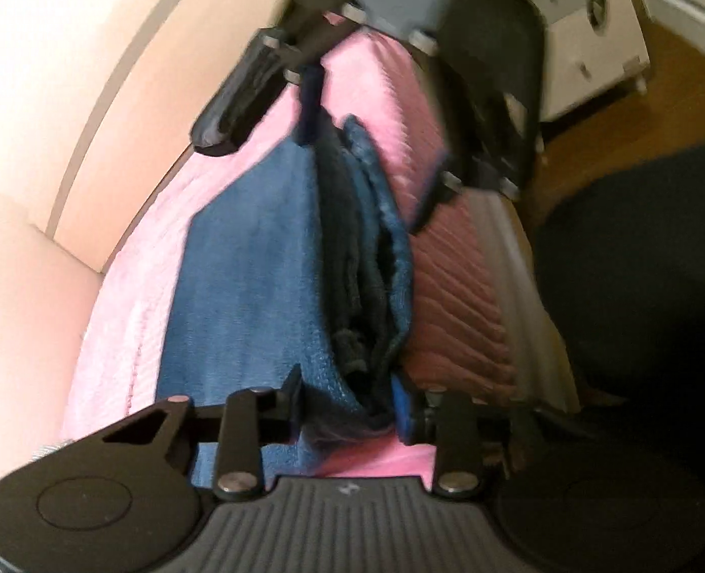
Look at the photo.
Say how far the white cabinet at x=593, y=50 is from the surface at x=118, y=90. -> 118.6 centimeters.
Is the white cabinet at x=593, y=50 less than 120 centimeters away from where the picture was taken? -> Yes.
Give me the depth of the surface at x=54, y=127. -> 84.5 centimeters.
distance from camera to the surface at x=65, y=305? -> 116.7 centimeters.
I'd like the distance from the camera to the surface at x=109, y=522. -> 4.4 centimeters.
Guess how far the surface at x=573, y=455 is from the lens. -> 6.3 centimeters.
